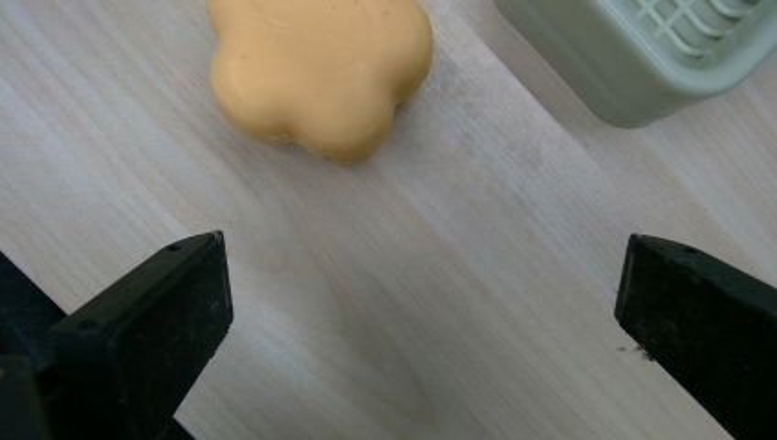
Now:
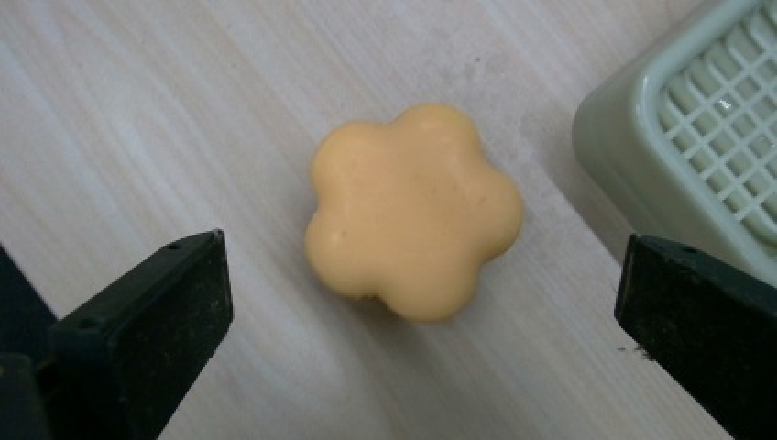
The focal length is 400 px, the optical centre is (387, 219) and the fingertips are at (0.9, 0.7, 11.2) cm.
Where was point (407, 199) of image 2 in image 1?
[306, 17]
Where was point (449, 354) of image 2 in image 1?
[376, 203]
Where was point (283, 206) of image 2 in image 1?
[195, 73]
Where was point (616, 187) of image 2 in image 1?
[535, 27]
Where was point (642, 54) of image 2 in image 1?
out of view
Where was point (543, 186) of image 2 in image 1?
[464, 36]
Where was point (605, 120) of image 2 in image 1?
out of view
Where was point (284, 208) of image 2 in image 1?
[197, 75]
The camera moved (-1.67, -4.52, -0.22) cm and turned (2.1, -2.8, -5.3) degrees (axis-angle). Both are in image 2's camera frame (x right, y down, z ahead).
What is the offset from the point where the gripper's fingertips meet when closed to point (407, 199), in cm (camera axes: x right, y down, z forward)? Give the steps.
Match in image 1: (306, 17)
Lens distortion: small
With the camera's turn undone = (306, 17) rotated by (-2.1, 2.8, 5.3) degrees = (345, 31)
Disparity in y = 31 - 199 = -168 px
Pixels from centre = 31 - 219 = -188 px
Depth = (focal length * move down - pixels from centre * move ahead) / disparity = (400 * (-4.52) - (-188) * (-0.22)) / (-168) = (-1808 - 41.36) / (-168) = -1849.36 / (-168) = 11.0 cm
Right of the camera = (x - centre x) * depth / focal length = (407 - 387) * 11.0 / 400 = 0.6 cm
Down from the camera = (y - centre y) * depth / focal length = (199 - 219) * 11.0 / 400 = -0.6 cm
Offset = (right, down, depth) - fingertips = (0.6, -0.6, 11.0) - (0.9, 0.7, 11.2) = (-0.3, -1.3, -0.2) cm
If I closed now, would that point be between the fingertips? maybe
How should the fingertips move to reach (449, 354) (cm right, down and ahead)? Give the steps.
Match in image 1: (376, 203)
Lens distortion: small
With the camera's turn undone = (376, 203) rotated by (-2.1, 2.8, 5.3) degrees = (396, 218)
Disparity in y = 218 - 354 = -136 px
Pixels from centre = 218 - 219 = -1 px
Depth = (focal length * move down - pixels from centre * move ahead) / disparity = (400 * (-4.52) - (-1) * (-0.22)) / (-136) = (-1808 - 0.22) / (-136) = -1808.22 / (-136) = 13.3 cm
Right of the camera = (x - centre x) * depth / focal length = (449 - 387) * 13.3 / 400 = 2.1 cm
Down from the camera = (y - centre y) * depth / focal length = (354 - 219) * 13.3 / 400 = 4.5 cm
Offset = (right, down, depth) - fingertips = (2.1, 4.5, 13.3) - (0.9, 0.7, 11.2) = (1.2, 3.8, 2.1) cm
If I closed now, would that point be between the fingertips? no
